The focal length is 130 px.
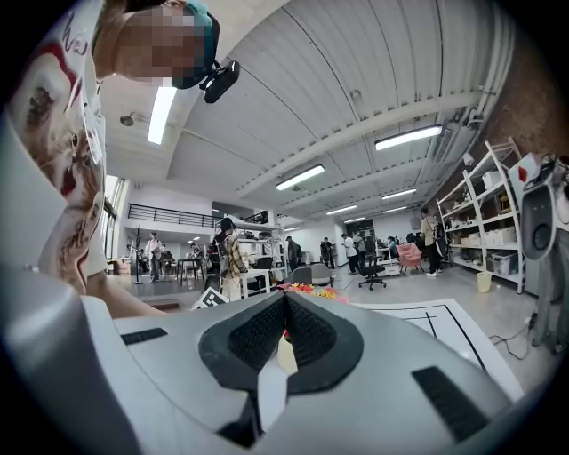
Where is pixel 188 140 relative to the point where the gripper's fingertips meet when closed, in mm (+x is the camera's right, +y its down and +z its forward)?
(-1676, -1534, 1668)

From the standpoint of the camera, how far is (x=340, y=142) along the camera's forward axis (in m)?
2.018

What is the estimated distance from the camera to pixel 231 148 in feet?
7.219

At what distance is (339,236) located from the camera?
521.9 centimetres

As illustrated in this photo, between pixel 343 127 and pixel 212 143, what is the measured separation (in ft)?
7.564

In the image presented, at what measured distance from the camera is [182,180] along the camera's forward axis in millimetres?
2731

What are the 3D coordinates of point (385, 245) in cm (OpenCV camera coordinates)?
(419.5, 81.2, 493.1)

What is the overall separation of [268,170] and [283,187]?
0.552 meters

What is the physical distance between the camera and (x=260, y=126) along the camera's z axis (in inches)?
71.75

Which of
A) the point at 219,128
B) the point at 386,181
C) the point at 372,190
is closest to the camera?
the point at 219,128

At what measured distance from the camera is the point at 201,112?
53.23 inches

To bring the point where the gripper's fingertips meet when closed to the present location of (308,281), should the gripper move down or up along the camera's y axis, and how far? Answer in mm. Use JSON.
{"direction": "down", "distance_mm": 754}

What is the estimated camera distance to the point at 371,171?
326.2cm

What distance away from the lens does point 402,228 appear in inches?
184.65

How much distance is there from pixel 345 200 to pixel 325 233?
162.9cm

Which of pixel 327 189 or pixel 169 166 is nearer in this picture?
pixel 169 166

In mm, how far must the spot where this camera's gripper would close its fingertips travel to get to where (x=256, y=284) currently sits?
2796

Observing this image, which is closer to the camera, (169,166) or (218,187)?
(169,166)

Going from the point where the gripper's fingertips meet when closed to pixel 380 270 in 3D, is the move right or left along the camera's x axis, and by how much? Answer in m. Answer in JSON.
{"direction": "right", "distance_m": 2.123}

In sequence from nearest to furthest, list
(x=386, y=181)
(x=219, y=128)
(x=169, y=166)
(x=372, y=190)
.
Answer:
(x=219, y=128) → (x=169, y=166) → (x=386, y=181) → (x=372, y=190)

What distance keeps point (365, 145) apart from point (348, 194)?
2.552 meters

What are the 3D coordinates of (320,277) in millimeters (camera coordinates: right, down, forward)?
(637, 963, 2397)

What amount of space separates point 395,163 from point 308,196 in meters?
2.877

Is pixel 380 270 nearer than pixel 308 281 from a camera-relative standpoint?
No

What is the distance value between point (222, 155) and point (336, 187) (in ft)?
10.906

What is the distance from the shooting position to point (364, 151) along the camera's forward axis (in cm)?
247.3

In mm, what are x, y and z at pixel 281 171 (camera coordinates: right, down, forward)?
(-115, -1212, 2794)
